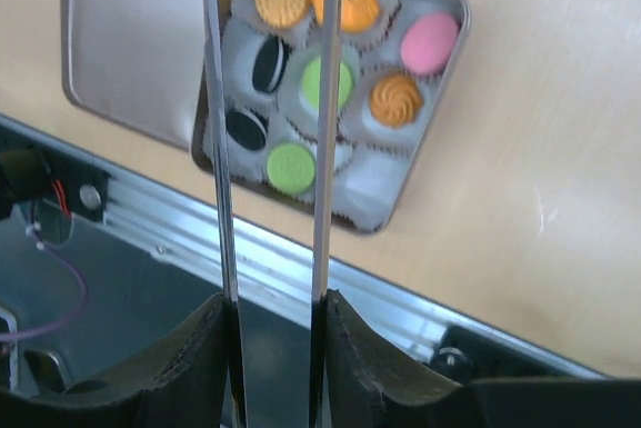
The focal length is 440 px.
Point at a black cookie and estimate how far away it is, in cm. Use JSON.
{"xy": [272, 57], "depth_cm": 35.3}
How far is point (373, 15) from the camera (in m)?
0.317
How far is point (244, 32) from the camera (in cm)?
35.7
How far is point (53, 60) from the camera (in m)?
0.470
